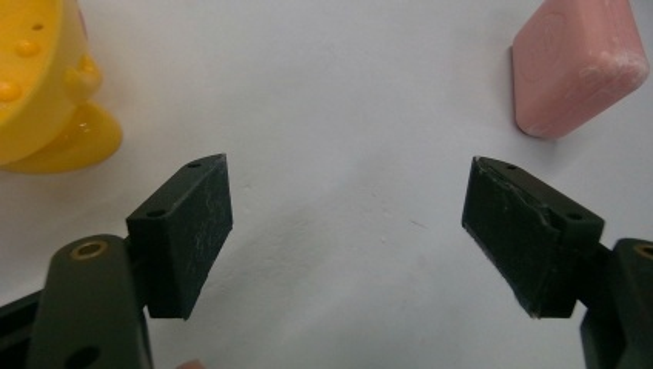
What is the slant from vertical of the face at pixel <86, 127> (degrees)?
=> 29 degrees.
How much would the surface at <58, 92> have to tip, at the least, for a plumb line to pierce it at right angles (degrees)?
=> 86 degrees.
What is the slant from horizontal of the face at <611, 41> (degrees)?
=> 13 degrees.
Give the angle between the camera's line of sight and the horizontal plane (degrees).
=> 63 degrees.
